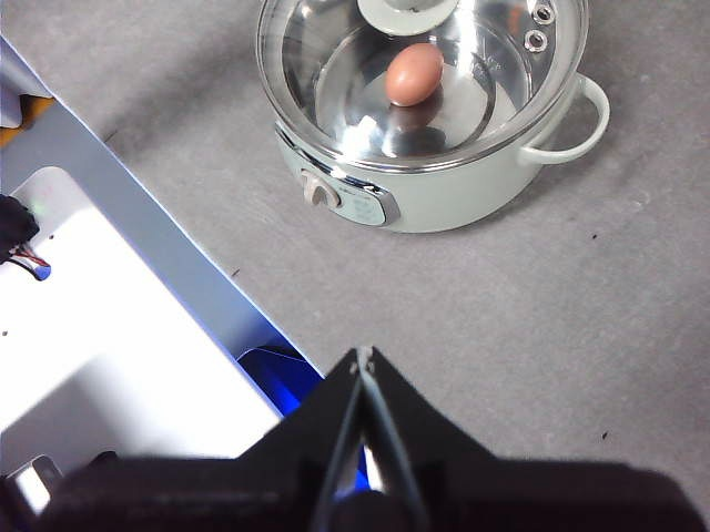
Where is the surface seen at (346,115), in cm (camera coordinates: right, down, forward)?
(-1.6, -13.8, 46.4)

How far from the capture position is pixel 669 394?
39.6 cm

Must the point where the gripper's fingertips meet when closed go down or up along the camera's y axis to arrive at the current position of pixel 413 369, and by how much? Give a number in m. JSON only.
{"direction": "down", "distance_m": 0.065}

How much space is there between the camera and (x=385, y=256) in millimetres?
464

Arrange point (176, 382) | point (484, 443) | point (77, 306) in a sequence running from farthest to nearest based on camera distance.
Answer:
point (77, 306) > point (176, 382) > point (484, 443)

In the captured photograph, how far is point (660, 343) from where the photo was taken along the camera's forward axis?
1.337 ft

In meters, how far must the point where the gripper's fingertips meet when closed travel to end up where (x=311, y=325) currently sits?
0.33

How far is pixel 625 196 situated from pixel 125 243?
47.1 centimetres

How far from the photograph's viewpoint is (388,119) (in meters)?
0.46

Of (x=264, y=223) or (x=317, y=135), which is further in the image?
(x=264, y=223)

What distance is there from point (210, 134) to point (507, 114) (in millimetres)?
302

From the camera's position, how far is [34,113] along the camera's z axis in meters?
1.53

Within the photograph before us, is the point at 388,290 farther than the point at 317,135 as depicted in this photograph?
Yes

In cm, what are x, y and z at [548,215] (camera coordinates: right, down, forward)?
(16.6, -4.4, 45.2)

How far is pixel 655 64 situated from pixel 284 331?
0.43 meters

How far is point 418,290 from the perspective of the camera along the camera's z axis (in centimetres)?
45.0

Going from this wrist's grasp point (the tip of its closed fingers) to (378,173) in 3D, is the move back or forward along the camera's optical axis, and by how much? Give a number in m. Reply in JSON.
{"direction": "forward", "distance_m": 0.210}

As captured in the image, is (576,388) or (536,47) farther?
(576,388)

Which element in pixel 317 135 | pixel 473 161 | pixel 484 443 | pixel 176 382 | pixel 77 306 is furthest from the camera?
pixel 77 306

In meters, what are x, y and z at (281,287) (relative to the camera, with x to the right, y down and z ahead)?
(-0.078, 0.022, 0.469)

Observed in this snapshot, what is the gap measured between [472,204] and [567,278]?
11.6 cm

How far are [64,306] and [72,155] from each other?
118.5cm

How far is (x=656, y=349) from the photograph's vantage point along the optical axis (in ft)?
1.33

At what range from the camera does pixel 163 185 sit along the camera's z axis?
0.52 metres

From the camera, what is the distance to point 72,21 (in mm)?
603

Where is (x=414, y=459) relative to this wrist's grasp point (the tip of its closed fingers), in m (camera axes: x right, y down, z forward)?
(0.008, 0.005, -0.056)

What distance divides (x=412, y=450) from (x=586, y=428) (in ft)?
1.22
